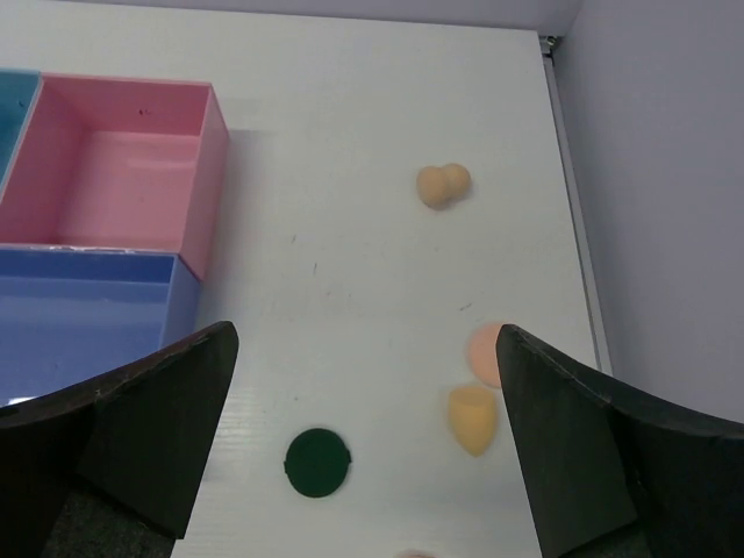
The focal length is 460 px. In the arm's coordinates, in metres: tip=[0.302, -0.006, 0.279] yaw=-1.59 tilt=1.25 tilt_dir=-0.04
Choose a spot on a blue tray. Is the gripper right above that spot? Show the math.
Blue tray: pixel (84, 314)
Going straight down, the gripper lands at: (355, 411)
Error right in the image ≈ -0.242 m
Error up in the image ≈ 0.077 m
Image right, in the arm's axes = (cos(yaw), sin(yaw)) = (cos(-1.59), sin(-1.59)) = (-0.019, -1.000)
Image up, in the arm's axes = (-sin(yaw), cos(yaw)) = (1.000, -0.019)
Move = error right * image right + error up * image up = -0.242 * (-0.019, -1.000) + 0.077 * (1.000, -0.019) = (0.082, 0.241) m
Goal = tip + move = (0.302, -0.006) + (0.082, 0.241) = (0.384, 0.235) m
Distance to move = sqrt(0.082^2 + 0.241^2) = 0.255 m
Lined up (within 0.02 m)? 0.255 >= 0.02, so no
